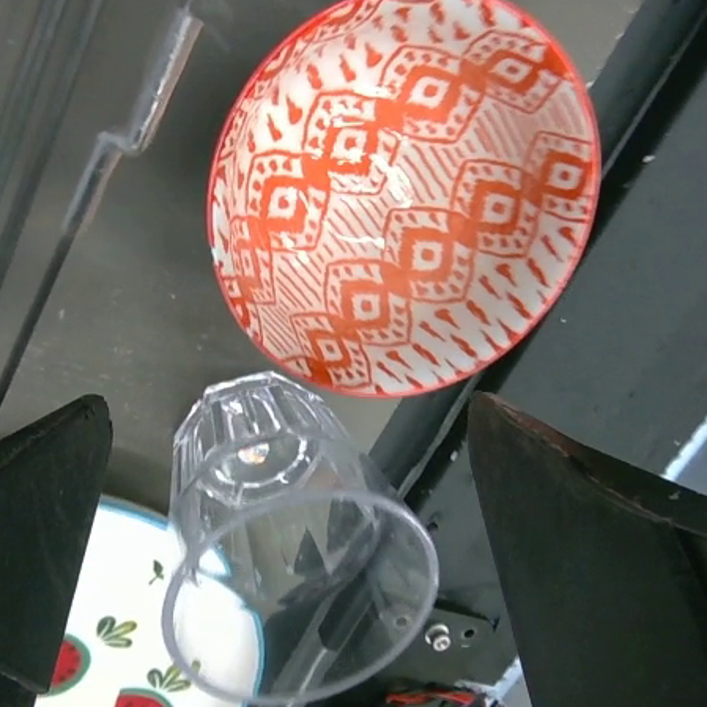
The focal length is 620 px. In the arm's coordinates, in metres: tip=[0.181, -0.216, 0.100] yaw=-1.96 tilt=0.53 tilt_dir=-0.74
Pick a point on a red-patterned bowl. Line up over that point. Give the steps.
Red-patterned bowl: at (405, 172)
Going straight down, the gripper lands at: (263, 352)
Gap right in the image ≈ 0.058 m
Gap up in the image ≈ 0.045 m
Image right, in the arm's axes = (cos(yaw), sin(yaw)) = (cos(-1.96), sin(-1.96)) = (-0.379, -0.925)
Image up, in the arm's axes = (-sin(yaw), cos(yaw)) = (0.925, -0.379)
Move = gap right · image right + gap up · image up = 0.058 · (-0.379, -0.925) + 0.045 · (0.925, -0.379) = (0.020, -0.071) m
New position = tip + move = (0.181, -0.216) + (0.020, -0.071) = (0.201, -0.287) m
Length of the move = √(0.020² + (-0.071)²) = 0.074 m
Lined up before the move (within 0.02 m)? 0.074 ≥ 0.02, so no
